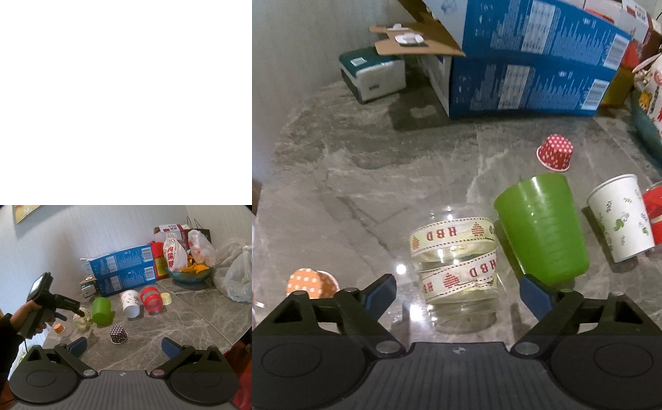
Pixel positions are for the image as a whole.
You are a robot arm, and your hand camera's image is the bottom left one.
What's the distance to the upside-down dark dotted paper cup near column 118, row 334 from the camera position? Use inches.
About 11.6 in
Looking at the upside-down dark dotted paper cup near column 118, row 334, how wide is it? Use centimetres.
About 4.8 cm
